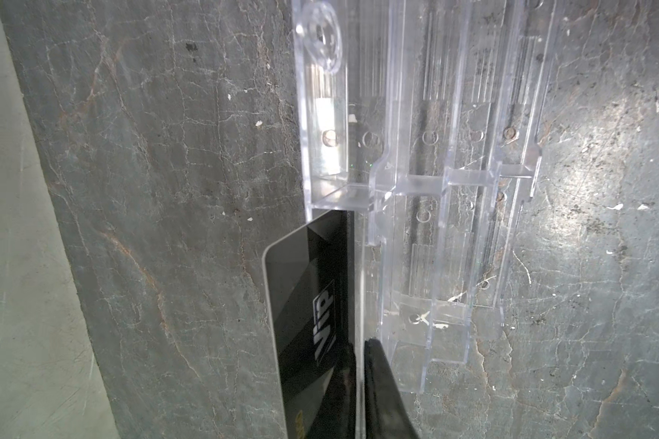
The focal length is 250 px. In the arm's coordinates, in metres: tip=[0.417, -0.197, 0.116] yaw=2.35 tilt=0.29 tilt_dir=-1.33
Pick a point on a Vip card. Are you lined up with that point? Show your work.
Vip card: at (308, 296)
Where the gripper would land: (391, 242)
Error right in the picture ≈ -0.017 m
Error up in the picture ≈ 0.024 m (measured parallel to the ground, though from here the point appears below the landing spot)
Picture right, in the arm's axes = (cos(yaw), sin(yaw)) = (cos(2.35), sin(2.35)) = (-0.703, 0.711)
Picture up, in the arm's axes = (-sin(yaw), cos(yaw)) = (-0.711, -0.703)
Move = error right · picture right + error up · picture up = -0.017 · (-0.703, 0.711) + 0.024 · (-0.711, -0.703) = (-0.005, -0.029) m
Target = tip + move = (0.417, -0.197) + (-0.005, -0.029) = (0.412, -0.226) m
Length of the move = √((-0.005)² + (-0.029)²) = 0.029 m
Lined up (within 0.02 m)? 0.029 ≥ 0.02, so no
